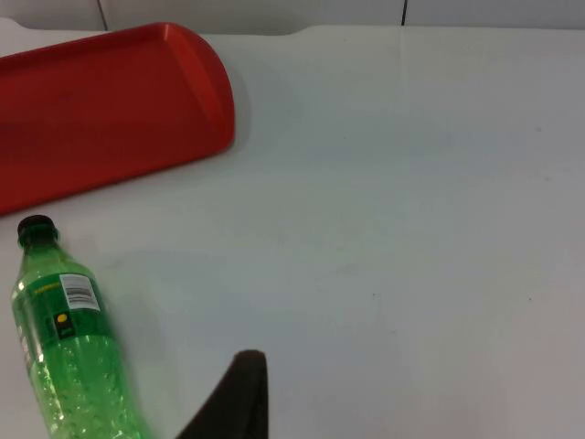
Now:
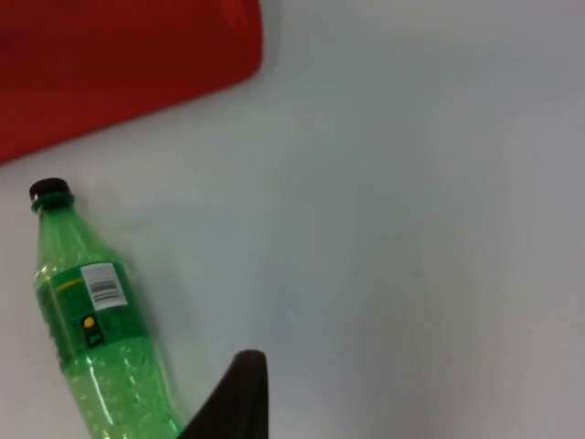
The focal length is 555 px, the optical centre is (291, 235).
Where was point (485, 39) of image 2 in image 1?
[420, 124]
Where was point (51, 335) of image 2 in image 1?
[22, 337]
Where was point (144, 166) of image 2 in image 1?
[125, 218]
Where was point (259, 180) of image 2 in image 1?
[230, 225]
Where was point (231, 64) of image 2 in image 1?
[207, 143]
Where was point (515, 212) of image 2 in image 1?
[461, 243]
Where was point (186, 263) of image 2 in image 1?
[158, 293]
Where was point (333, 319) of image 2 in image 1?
[300, 335]
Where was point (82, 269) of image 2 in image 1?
[61, 276]
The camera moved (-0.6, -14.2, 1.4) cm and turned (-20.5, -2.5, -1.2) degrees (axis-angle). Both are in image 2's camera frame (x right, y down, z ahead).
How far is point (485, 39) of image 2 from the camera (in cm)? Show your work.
In image 1: (420, 124)
Lens distortion: small
Corrected for the turn = (420, 124) rotated by (20.5, 2.5, 1.2) degrees = (473, -109)
Shift in y = -109 - 39 = -148 px
Pixels from centre = -109 - 235 = -344 px
Depth = (focal length * move down - pixels from centre * move ahead) / shift = (555 * (-14.2) - (-344) * 1.4) / (-148) = (-7881 - (-481.6)) / (-148) = -7399.4 / (-148) = 50.0 cm
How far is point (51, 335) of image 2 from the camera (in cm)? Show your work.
In image 1: (22, 337)
Lens distortion: small
Corrected for the turn = (22, 337) rotated by (20.5, 2.5, 1.2) degrees = (51, 131)
Shift in y = 131 - 335 = -204 px
Pixels from centre = 131 - 235 = -104 px
Depth = (focal length * move down - pixels from centre * move ahead) / shift = (555 * (-14.2) - (-104) * 1.4) / (-204) = (-7881 - (-145.6)) / (-204) = -7735.4 / (-204) = 37.9 cm
